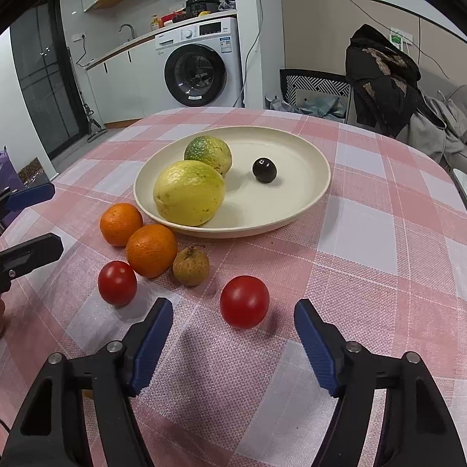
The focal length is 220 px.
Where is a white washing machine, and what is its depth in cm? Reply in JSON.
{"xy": [201, 65], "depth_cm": 103.9}
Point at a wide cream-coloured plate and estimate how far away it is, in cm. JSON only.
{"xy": [298, 201], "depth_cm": 18.7}
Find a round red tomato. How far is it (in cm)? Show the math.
Position in the image: (244, 301)
Endpoints: (244, 275), (244, 329)
Size in pixels = 329 − 275 = 54 px
Actual size ≈ 3.0 cm
Depth = focal length × actual size / size in pixels = 220 × 3.0 / 54 = 12.2 cm
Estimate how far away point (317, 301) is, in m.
0.13
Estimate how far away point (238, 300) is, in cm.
11.3
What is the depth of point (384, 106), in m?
0.55
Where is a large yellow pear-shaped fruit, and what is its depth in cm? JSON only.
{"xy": [189, 192], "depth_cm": 15.0}
